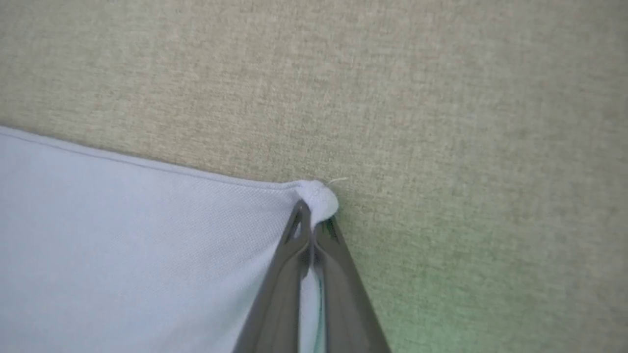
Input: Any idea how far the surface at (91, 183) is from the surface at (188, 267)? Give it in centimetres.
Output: 6.4
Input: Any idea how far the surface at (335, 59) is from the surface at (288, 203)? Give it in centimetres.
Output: 6.2
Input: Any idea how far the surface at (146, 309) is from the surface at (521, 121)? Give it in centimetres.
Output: 16.8
